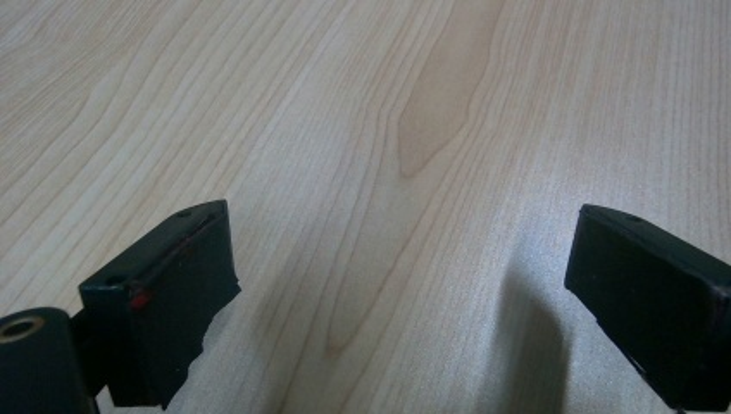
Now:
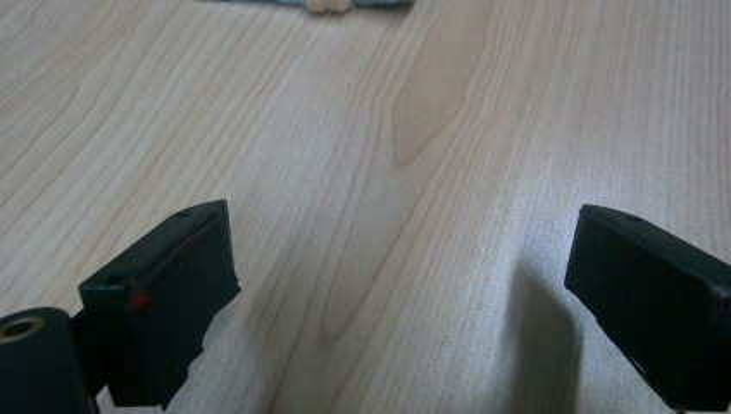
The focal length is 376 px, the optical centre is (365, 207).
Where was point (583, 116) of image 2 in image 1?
[585, 131]
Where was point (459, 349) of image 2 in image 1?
[463, 362]
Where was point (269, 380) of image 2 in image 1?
[276, 390]
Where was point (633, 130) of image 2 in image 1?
[634, 146]
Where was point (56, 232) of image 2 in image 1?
[65, 240]
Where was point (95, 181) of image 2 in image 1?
[105, 190]
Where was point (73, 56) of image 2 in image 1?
[83, 65]
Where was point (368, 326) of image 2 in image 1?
[373, 338]
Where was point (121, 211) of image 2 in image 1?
[130, 220]
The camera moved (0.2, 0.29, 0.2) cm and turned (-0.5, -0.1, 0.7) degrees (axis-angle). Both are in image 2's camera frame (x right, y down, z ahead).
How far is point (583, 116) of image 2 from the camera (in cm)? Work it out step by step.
In image 1: (585, 131)
Lens distortion: small
Corrected for the turn = (585, 131) rotated by (0.5, 0.1, -0.7) degrees = (585, 125)
Shift in y = 125 - 116 = 9 px, too small to triangulate
Estimated depth ~ 12.9 cm
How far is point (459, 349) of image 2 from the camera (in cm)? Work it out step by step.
In image 1: (463, 362)
Lens distortion: small
Corrected for the turn = (463, 362) rotated by (0.5, 0.1, -0.7) degrees = (465, 357)
Shift in y = 357 - 349 = 8 px, too small to triangulate
Estimated depth ~ 9.9 cm
